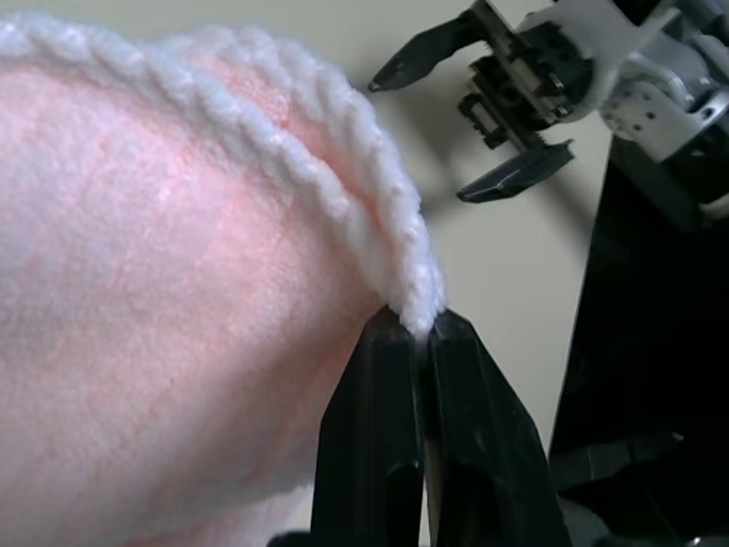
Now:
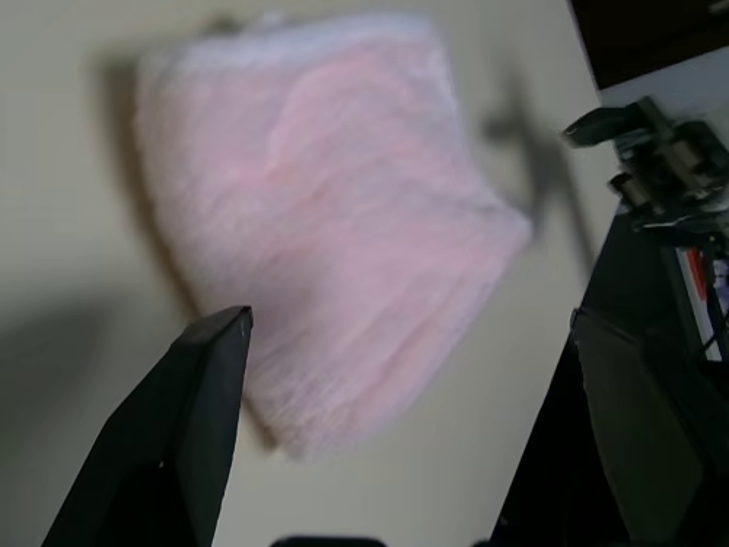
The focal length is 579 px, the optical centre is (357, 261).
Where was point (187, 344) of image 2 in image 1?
on the gripper
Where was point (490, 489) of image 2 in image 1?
hidden
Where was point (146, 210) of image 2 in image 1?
out of view
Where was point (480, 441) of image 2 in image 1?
hidden
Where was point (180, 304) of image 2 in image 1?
hidden
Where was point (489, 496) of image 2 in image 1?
hidden
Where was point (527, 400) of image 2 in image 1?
[552, 388]
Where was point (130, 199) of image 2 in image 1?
out of view
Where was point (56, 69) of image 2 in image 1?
out of view
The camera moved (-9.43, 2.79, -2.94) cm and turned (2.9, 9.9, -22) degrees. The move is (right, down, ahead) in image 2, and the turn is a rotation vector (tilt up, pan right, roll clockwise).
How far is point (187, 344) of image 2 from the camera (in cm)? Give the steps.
Match in image 1: it moves with the camera, so can't triangulate
Depth by eye ~ 10.0 cm
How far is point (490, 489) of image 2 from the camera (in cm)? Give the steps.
Match in image 1: hidden, so can't triangulate
Depth by eye ~ 31.5 cm
